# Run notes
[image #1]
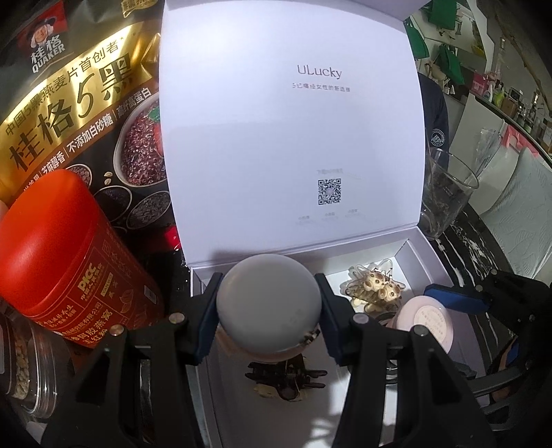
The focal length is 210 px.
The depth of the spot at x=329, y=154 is 14.2 cm.
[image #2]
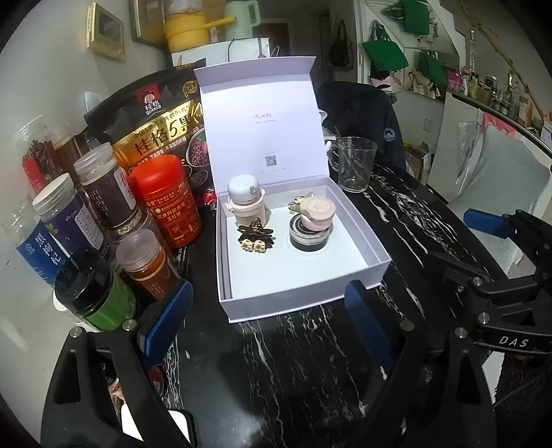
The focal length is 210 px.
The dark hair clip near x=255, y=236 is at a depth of 33.9 cm.
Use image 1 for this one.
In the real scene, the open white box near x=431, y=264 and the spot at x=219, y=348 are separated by 21.8 cm, point to point.
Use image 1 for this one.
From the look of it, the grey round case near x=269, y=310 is 8.3 cm from the camera.
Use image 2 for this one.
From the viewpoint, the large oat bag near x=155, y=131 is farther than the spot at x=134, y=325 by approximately 25.5 cm.
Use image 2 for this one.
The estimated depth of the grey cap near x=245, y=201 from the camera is 32.4 cm.
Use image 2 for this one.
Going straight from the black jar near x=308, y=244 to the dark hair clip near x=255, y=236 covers 8.6 cm.
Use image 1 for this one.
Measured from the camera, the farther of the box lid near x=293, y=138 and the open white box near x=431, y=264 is the open white box.
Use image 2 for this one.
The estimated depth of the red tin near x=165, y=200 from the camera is 30.1 cm.
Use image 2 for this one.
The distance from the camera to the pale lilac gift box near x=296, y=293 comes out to 23.7 cm.
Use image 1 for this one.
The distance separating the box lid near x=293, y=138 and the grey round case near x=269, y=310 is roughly 10.7 cm.
